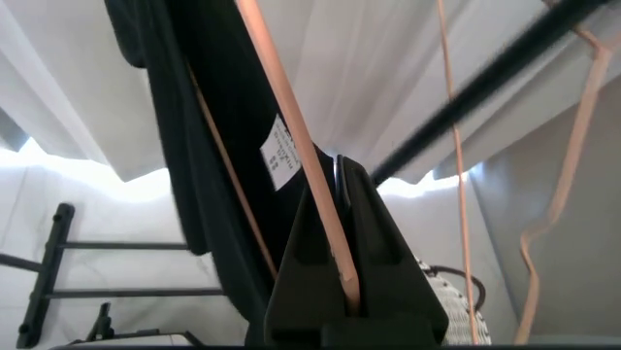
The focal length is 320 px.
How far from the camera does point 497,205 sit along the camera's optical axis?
1.30m

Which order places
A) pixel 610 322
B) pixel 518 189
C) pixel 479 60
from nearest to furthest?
pixel 479 60, pixel 610 322, pixel 518 189

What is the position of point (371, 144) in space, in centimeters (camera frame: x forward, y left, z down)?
(102.4, -20.9, -9.8)

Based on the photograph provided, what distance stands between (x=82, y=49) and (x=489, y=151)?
134.4cm

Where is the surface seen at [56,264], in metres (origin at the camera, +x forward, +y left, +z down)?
(0.918, 0.743, 0.269)

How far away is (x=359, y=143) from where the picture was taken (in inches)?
39.90

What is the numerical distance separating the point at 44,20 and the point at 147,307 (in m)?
0.79

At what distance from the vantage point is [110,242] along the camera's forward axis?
981 mm

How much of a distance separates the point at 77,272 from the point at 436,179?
4.441 feet

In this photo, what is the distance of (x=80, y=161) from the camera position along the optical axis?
1.03m

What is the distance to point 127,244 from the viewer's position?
99.4cm

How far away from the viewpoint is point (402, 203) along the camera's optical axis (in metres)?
1.29

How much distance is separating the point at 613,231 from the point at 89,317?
1.58 meters

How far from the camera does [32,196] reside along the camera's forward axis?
37.91 inches

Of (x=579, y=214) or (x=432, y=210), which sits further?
(x=432, y=210)

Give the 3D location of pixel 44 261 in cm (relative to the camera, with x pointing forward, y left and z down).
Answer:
(89.5, 76.1, 25.1)

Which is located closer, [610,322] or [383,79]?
[383,79]

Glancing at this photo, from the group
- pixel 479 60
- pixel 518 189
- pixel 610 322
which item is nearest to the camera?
pixel 479 60

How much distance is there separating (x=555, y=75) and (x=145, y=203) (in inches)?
50.44

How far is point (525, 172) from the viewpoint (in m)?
1.19

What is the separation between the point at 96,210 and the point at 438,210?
49.98 inches

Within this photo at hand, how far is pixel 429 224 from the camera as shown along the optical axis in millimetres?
1287

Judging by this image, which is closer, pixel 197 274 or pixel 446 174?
pixel 197 274
